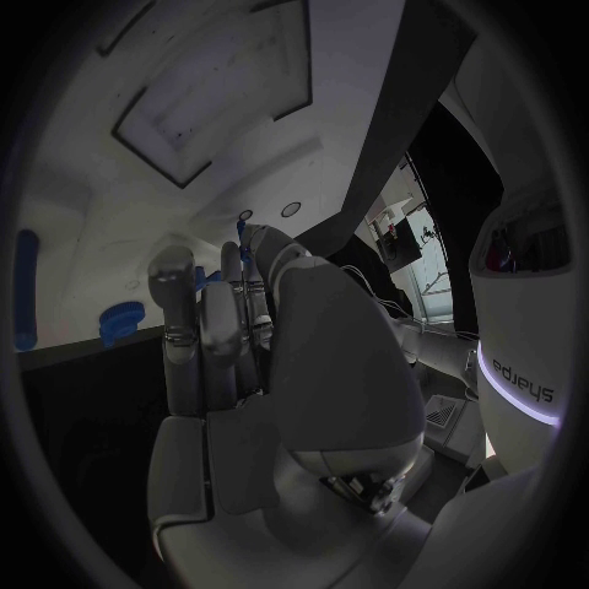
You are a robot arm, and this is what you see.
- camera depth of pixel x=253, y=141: 74 millimetres
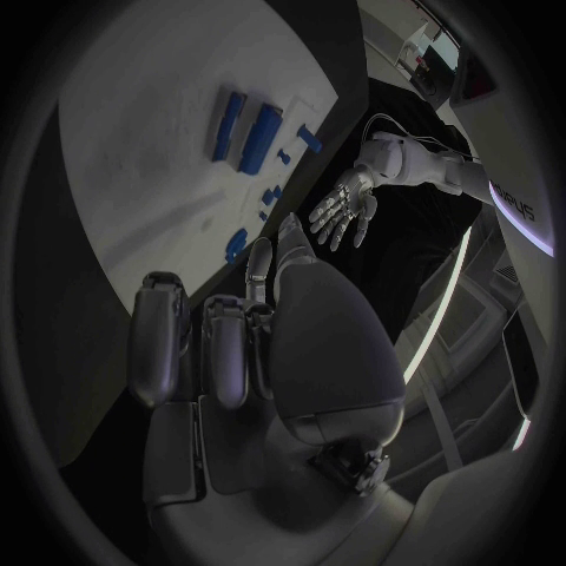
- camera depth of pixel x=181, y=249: 155 millimetres
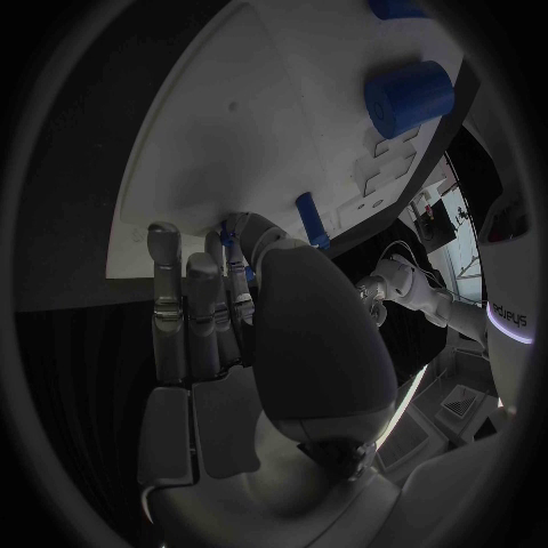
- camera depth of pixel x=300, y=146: 81 millimetres
